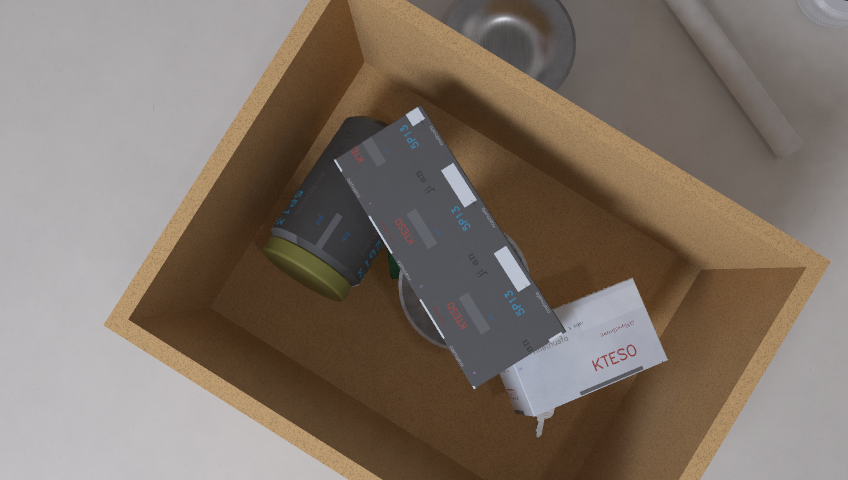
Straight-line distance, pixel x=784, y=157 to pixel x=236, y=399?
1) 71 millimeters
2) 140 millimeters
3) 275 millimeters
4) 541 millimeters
4

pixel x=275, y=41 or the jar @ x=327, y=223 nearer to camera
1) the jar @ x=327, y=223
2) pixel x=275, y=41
1

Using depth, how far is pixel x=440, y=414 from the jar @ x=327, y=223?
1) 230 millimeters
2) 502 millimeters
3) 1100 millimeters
1

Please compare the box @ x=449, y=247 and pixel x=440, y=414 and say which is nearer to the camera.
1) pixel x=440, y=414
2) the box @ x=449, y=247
2

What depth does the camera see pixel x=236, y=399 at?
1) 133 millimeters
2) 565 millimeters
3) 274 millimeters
2

